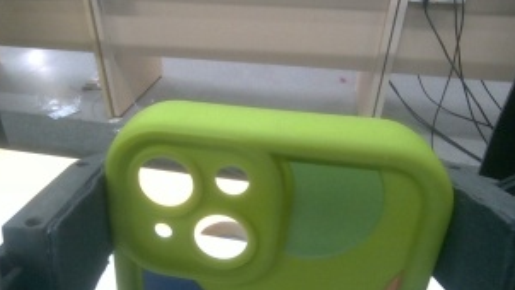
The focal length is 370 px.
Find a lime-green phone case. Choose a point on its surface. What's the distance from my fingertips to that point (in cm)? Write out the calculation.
Where the fingertips would meet: at (256, 168), depth ≈ 11.2 cm
Lime-green phone case: at (297, 277), depth ≈ 8.8 cm
Forward = object depth - fingertip depth = 8.8 - 11.2 = -2.4 cm
Right of the fingertips ≈ 0.8 cm
Down from the fingertips ≈ 2.4 cm
Distance = sqrt(forward^2 + right^2 + down^2) = sqrt((-2.4)^2 + 0.8^2 + 2.4^2) = 3.5 cm
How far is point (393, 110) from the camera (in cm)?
177.5
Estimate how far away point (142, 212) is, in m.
0.09
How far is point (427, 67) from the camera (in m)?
1.36
